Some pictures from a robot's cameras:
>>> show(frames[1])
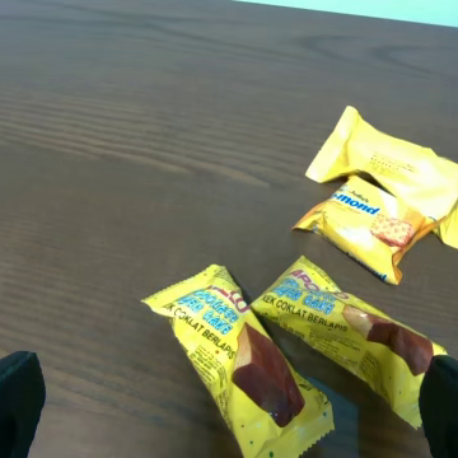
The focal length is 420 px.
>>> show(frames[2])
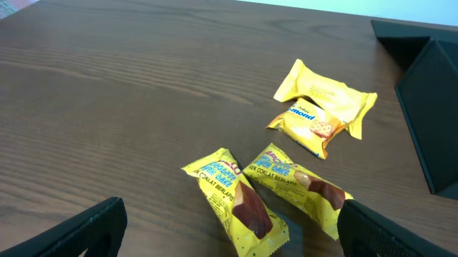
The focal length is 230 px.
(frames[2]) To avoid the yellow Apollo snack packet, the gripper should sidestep left.
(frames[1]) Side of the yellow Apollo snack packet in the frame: right.
